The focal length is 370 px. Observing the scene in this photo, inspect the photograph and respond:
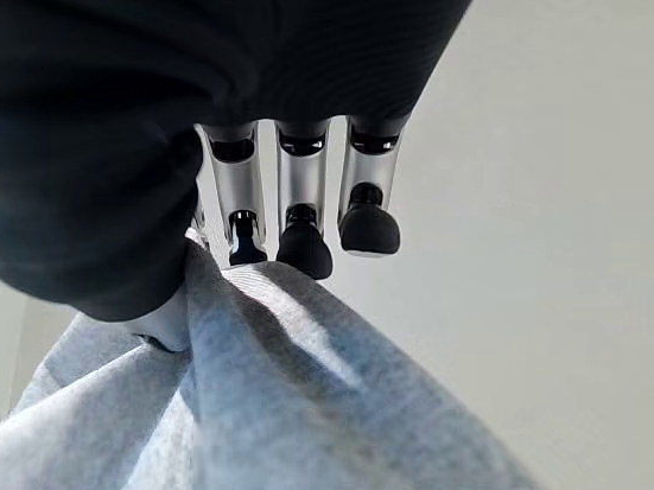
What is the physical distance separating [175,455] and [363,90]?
0.09 metres

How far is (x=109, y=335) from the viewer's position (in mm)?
110

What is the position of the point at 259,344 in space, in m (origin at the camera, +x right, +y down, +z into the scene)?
(-0.017, 0.024, 0.090)

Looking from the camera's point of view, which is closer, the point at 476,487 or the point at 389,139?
the point at 476,487

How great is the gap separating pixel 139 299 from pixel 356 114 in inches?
2.60

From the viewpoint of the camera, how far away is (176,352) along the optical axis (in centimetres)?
10.2

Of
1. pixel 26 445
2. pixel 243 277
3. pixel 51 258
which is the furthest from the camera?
pixel 243 277

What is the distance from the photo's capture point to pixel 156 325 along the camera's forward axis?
0.09 meters

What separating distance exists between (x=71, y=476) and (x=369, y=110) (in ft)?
0.36

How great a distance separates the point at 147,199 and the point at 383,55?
0.05 metres

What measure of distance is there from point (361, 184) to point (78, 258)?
0.11 m

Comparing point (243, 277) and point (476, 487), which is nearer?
point (476, 487)

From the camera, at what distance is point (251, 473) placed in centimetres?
6.7

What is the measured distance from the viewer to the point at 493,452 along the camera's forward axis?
0.08 metres

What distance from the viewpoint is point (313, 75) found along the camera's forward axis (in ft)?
0.24

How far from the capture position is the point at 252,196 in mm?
155

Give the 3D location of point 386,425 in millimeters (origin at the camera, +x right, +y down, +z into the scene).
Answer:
(12, 37, 78)

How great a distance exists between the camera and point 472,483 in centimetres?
7.0

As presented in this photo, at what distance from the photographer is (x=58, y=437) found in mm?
84

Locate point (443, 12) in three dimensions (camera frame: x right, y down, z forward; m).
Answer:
(0.019, -0.039, 0.066)

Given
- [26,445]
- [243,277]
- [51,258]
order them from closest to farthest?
[51,258] < [26,445] < [243,277]

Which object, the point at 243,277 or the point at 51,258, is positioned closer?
the point at 51,258
